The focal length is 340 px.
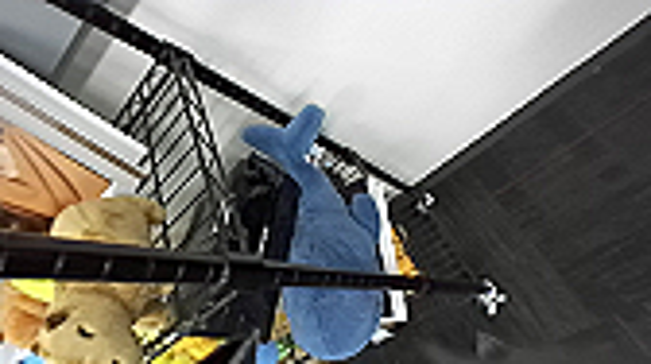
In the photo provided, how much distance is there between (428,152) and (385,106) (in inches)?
12.79

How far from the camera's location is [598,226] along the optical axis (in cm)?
91.7

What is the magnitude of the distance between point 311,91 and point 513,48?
518 millimetres

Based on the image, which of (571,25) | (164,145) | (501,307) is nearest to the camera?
(164,145)

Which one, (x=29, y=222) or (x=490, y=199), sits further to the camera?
(x=490, y=199)

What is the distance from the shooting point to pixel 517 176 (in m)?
1.069

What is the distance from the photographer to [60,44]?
0.413 metres

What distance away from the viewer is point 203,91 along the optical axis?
0.575 meters

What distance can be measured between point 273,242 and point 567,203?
901 mm

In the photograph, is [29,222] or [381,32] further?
[381,32]

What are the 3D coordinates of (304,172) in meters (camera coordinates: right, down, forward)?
(-0.021, -0.023, 0.605)

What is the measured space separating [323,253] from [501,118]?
0.835m

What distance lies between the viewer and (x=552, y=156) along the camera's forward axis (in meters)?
1.023

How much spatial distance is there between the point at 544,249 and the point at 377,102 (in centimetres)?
68.9

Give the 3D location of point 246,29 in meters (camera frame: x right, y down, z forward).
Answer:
(-0.106, -0.237, 0.512)

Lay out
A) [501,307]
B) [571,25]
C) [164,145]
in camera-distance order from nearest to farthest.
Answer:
[164,145] → [571,25] → [501,307]

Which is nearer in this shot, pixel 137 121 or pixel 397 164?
pixel 137 121

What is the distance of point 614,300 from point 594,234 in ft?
0.560

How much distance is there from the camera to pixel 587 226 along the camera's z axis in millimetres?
933

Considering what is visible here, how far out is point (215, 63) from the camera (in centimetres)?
54.0

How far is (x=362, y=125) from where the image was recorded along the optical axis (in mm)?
780

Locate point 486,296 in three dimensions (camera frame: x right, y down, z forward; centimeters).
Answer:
(48.6, 31.8, 96.3)

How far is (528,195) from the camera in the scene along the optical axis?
40.80 inches
